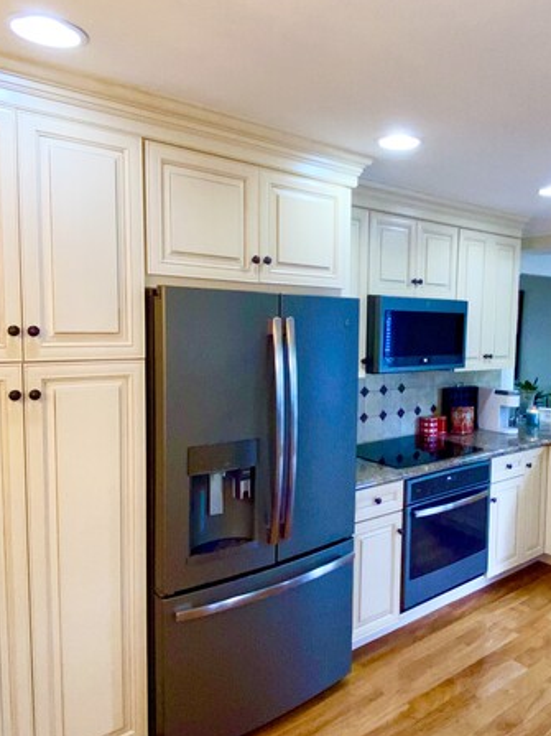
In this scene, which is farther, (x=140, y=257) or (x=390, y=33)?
(x=140, y=257)

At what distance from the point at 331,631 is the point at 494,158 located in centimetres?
221

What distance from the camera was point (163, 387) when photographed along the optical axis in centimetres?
209

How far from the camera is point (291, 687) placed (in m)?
2.44

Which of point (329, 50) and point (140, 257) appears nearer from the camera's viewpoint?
point (329, 50)

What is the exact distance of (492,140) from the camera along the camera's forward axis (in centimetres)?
231

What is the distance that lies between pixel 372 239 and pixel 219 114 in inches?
47.1

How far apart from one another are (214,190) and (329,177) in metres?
0.57

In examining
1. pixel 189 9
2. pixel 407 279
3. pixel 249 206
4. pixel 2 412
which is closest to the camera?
pixel 189 9

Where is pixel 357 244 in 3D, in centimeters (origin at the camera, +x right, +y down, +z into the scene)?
(45, -64, 305)

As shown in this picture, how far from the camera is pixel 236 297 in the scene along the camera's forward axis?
217cm

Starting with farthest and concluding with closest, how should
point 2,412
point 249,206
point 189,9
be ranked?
point 249,206, point 2,412, point 189,9

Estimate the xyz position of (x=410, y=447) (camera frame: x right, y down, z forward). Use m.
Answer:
(0.84, 0.48, 3.51)

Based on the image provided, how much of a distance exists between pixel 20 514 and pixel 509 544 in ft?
9.45

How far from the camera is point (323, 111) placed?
6.90 ft

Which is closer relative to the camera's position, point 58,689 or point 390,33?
point 390,33

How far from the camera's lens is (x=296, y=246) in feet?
8.12

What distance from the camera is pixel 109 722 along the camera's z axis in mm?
2198

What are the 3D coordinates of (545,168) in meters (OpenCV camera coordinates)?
(1.28, -0.94, 2.65)

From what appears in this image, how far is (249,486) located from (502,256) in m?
2.55

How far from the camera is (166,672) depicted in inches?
86.1

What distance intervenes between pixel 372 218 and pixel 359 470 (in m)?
1.33

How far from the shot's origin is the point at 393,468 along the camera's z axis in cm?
298
